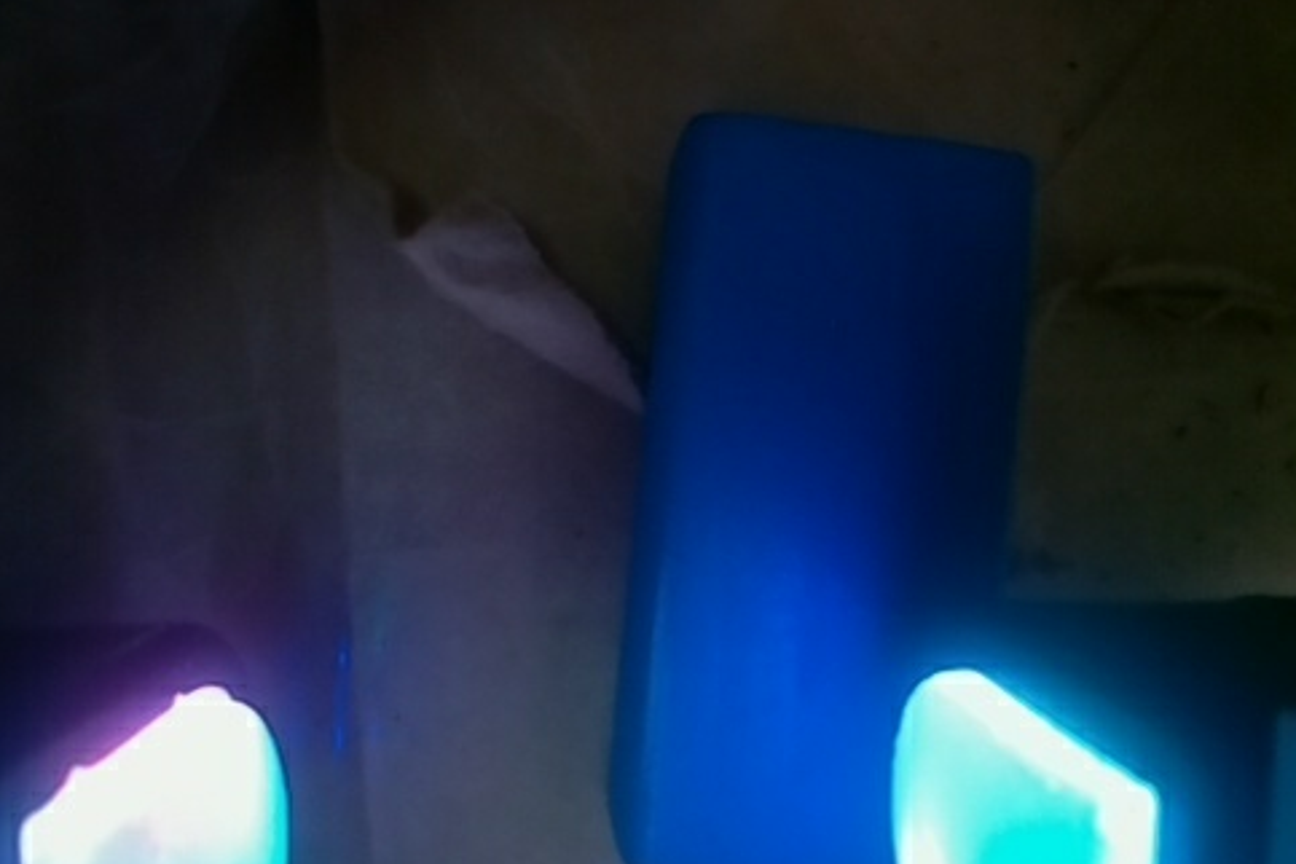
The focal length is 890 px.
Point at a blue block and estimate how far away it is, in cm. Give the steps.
Pixel: (838, 355)
Opposite edges: (643, 492), (1007, 528)
Span in the image = sqrt((1007 - 643)**2 + (528 - 492)**2) = 366 px
Real span ~ 3.0 cm
Distance from the camera = focal length * real span / span in the image = 890 * 3.0 / 366 = 7.3 cm
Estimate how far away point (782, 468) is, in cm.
7.1
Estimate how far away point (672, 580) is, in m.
0.070
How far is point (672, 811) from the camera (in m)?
0.070
